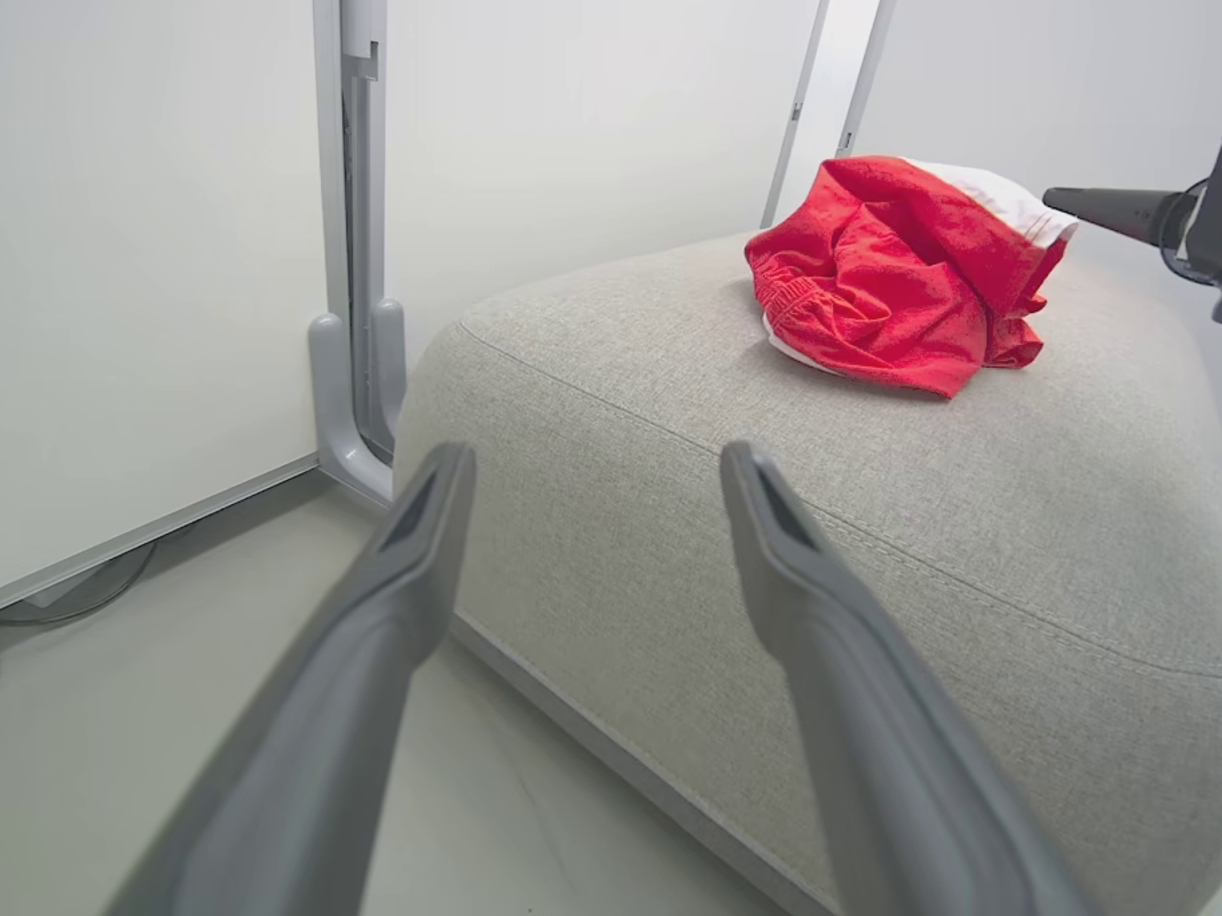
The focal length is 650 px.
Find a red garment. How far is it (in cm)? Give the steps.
Position in the image: (903, 265)
Opposite edges: (755, 237), (1043, 302)
Apparent size = sqrt((1043 - 755)^2 + (302 - 237)^2) = 295 px
Actual size: about 20.1 cm
Distance = focal length * actual size / apparent size = 650 * 20.1 / 295 = 44.3 cm
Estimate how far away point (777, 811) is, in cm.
36.6
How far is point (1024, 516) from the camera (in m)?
0.319
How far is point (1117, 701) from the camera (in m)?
0.266
